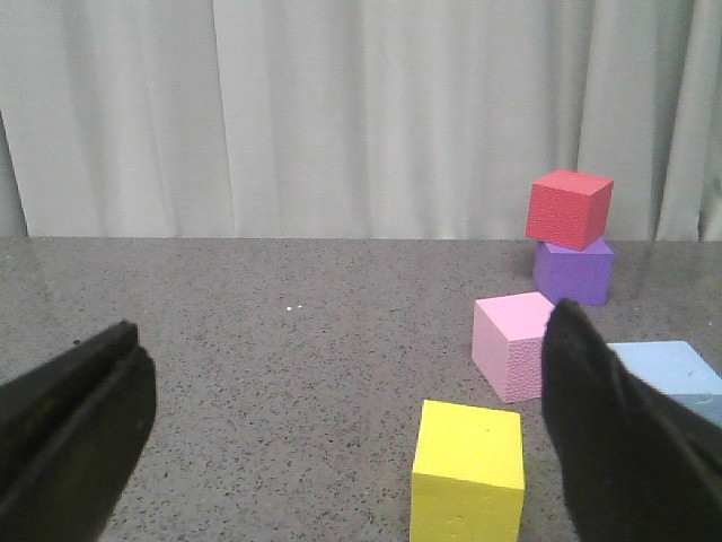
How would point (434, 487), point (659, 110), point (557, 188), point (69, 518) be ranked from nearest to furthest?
point (69, 518) < point (434, 487) < point (557, 188) < point (659, 110)

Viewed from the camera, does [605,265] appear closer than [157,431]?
No

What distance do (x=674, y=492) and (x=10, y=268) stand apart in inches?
30.37

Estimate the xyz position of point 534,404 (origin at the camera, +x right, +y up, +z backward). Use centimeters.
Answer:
(13.6, -12.5, -43.9)

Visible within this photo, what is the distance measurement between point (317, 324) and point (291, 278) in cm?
10.6

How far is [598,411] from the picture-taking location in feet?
0.273

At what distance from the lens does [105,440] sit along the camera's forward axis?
79 millimetres

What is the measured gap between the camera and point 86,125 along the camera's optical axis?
706mm

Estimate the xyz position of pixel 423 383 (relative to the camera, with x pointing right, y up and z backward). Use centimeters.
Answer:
(5.2, -11.5, -46.6)

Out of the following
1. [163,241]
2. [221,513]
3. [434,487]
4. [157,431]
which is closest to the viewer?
[434,487]

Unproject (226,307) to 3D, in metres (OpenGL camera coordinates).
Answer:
(-0.144, -0.065, -0.586)

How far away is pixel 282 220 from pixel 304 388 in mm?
322

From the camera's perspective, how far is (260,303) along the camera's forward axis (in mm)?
594

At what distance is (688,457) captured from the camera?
66 mm

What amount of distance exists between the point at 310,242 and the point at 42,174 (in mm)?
364

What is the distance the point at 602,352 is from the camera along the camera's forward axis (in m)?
0.084

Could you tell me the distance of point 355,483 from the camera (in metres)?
0.373

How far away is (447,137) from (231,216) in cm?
30.1

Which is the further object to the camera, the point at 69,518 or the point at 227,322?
the point at 227,322

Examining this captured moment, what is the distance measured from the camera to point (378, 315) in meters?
0.566

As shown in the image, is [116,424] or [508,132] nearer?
[116,424]

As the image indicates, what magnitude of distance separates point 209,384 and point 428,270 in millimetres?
290

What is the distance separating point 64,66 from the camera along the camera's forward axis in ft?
2.228
